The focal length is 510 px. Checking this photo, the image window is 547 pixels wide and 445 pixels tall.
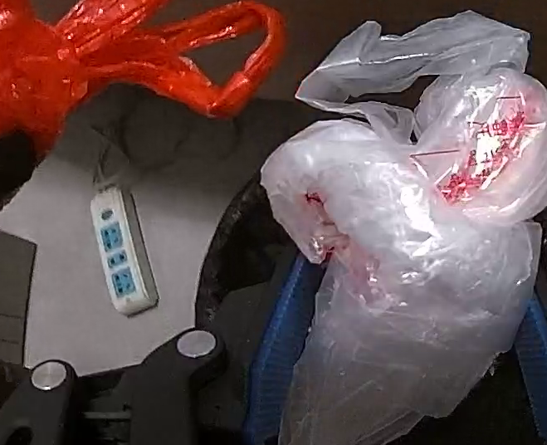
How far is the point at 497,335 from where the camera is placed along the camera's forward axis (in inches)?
3.39

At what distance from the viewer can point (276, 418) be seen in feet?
0.272

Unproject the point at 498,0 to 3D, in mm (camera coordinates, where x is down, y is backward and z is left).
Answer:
(-97, -194, -97)

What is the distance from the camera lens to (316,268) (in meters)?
0.106

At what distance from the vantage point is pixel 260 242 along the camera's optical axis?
1.274 ft

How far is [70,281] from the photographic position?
728 millimetres

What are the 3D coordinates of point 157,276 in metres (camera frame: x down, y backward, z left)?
(0.075, -0.676, 0.158)

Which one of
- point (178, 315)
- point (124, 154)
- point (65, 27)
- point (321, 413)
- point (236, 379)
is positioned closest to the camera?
point (236, 379)

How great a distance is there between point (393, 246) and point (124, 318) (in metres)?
0.651

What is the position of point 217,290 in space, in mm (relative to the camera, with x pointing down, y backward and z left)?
(49, -365, 41)

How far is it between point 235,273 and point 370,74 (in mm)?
290

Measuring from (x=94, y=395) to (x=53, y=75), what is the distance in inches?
4.39

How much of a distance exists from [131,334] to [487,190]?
2.140ft

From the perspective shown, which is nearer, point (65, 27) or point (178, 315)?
point (65, 27)

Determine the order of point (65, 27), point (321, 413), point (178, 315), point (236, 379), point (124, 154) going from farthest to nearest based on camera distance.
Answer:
point (124, 154)
point (178, 315)
point (65, 27)
point (321, 413)
point (236, 379)

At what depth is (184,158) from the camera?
70.2 cm

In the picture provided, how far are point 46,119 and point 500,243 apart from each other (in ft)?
0.478

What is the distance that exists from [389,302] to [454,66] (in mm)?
51

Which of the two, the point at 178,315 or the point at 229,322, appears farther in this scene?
the point at 178,315

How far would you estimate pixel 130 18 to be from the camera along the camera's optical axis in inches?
6.76

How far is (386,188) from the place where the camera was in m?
0.087

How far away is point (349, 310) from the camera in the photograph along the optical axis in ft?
0.314

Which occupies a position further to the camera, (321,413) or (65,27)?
(65,27)
